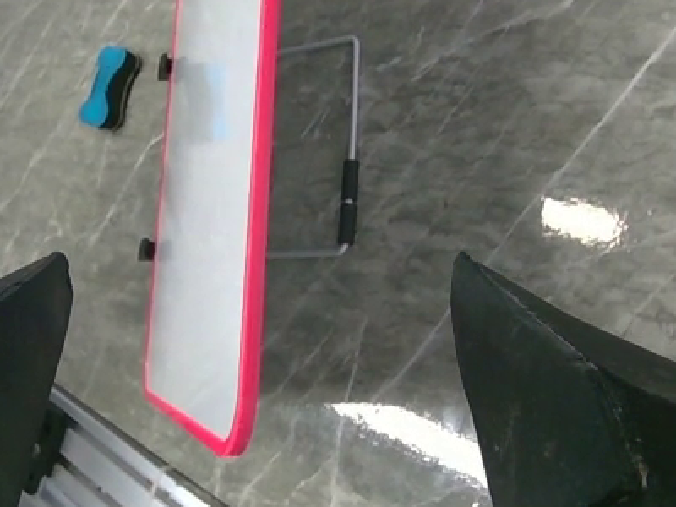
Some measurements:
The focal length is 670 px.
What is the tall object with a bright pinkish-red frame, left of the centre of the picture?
A small whiteboard
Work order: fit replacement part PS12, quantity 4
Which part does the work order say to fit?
Part PS12
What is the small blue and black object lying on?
It is lying on a shiny grey marbled surface.
Estimate the distance from the camera to the small blue eraser located at (x=107, y=88).
around 54.5 cm
Give me the difference in range between the surface at (x=181, y=448) and the whiteboard located at (x=217, y=127), the first being farther.
around 17.6 cm
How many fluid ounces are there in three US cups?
There are 24 US fluid ounces in three US cups.
Find the distance between the surface at (x=389, y=195) and the camera.
around 41.9 cm
What is the distance between the camera and the surface at (x=548, y=397)?
around 9.9 cm
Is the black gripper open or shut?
Open
